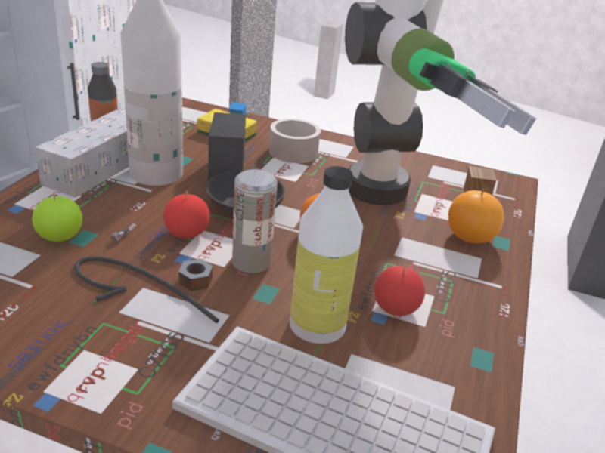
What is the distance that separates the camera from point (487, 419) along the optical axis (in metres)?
0.658

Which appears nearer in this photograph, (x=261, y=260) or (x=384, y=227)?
(x=261, y=260)

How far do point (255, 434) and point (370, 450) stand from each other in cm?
11.2

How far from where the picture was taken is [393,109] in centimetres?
94.7

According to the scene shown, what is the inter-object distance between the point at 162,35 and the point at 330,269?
453mm

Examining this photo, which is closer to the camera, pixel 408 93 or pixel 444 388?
pixel 444 388

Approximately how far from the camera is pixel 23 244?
845 millimetres

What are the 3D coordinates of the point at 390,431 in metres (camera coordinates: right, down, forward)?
(0.086, 0.201, 0.611)

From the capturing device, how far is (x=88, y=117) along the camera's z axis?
7.552 feet

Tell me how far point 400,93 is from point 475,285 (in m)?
0.302

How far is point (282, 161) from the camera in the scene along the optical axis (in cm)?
112.9

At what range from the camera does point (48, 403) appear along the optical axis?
624 millimetres

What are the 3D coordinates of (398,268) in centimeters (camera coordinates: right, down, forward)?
(11.9, 5.2, 77.6)

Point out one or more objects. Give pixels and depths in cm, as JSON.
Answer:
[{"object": "bolt", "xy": [119, 235], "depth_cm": 86.4}, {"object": "can", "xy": [253, 220], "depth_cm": 78.5}, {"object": "nut", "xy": [195, 275], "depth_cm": 78.8}, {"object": "keyboard", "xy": [317, 405], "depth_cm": 63.0}]

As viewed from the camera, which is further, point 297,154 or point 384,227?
point 297,154

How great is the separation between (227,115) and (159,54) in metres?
0.182

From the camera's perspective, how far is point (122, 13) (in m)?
2.336

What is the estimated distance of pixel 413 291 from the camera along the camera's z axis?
0.755m
